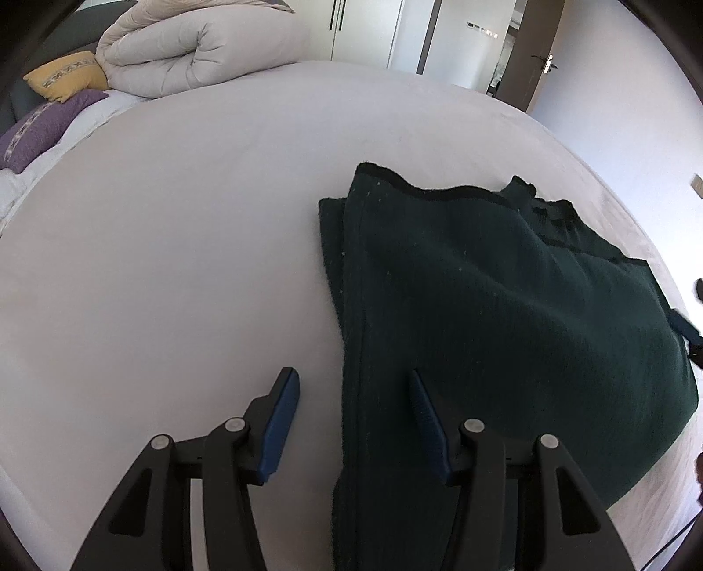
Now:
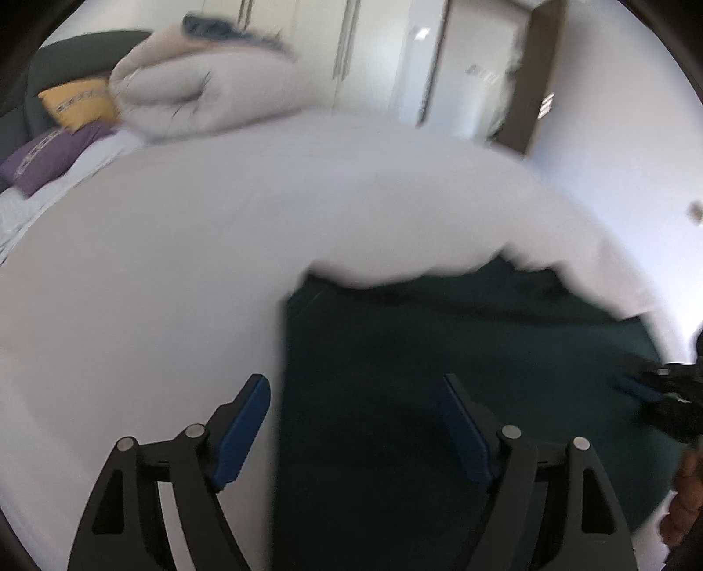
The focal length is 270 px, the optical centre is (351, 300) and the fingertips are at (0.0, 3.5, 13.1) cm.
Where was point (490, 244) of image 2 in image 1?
[502, 175]
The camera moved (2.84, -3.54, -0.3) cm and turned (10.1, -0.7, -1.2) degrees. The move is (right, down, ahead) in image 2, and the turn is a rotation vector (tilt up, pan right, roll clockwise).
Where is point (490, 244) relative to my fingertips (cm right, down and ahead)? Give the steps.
Same point in image 1: (502, 175)
Lens distortion: too large to triangulate
Depth by eye ≈ 30.2 cm
Right of the camera ≈ 17.6 cm
Down from the camera ≈ -7.1 cm
From the fingertips = (right, down, depth) - fingertips = (17.6, -7.1, 30.2) - (0.0, 3.5, 13.1) = (17.6, -10.6, 17.1) cm
Between the fingers? no
